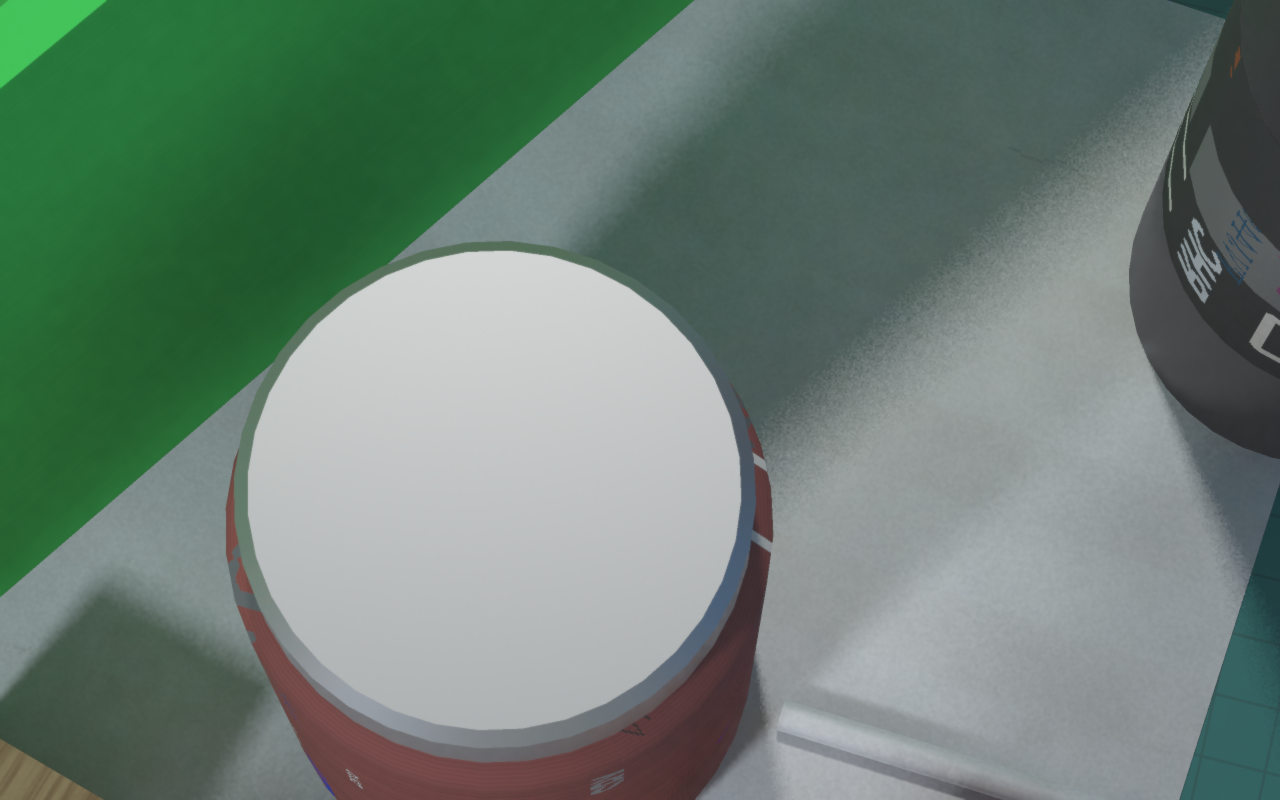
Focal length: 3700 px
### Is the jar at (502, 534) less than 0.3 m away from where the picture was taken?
Nope

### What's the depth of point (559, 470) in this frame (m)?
0.485

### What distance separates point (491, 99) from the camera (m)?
0.580

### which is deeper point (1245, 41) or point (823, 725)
point (823, 725)

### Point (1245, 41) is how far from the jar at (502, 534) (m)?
0.119

